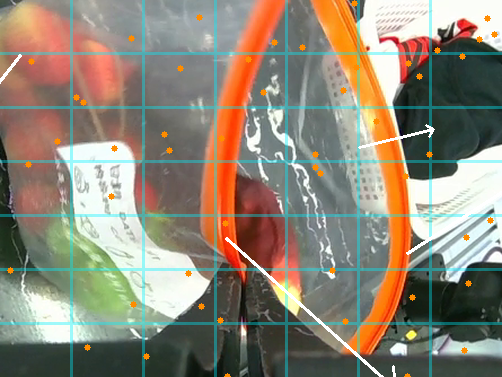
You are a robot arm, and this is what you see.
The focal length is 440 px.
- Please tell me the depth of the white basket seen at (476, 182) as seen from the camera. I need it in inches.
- 23.7 in
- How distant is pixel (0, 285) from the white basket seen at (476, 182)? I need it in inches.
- 22.7 in
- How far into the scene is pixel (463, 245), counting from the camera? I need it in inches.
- 28.3 in
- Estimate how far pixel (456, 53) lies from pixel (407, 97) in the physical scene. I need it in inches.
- 3.6 in
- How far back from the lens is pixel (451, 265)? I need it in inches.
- 27.1 in
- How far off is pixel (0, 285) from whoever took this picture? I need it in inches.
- 12.1 in
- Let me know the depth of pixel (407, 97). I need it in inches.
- 18.3 in
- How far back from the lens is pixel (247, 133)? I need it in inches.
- 18.1 in
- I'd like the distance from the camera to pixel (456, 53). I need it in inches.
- 19.5 in
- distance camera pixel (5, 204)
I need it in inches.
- 12.4 in
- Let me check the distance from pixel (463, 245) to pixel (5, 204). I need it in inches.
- 26.5 in
